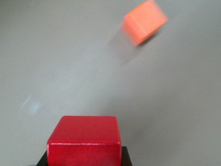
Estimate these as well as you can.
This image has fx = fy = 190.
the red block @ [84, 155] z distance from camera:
11.9 cm
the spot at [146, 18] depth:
31.7 cm
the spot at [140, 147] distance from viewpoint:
34.3 cm
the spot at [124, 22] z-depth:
33.8 cm
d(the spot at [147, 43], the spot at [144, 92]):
9.6 cm
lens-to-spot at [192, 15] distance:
37.7 cm
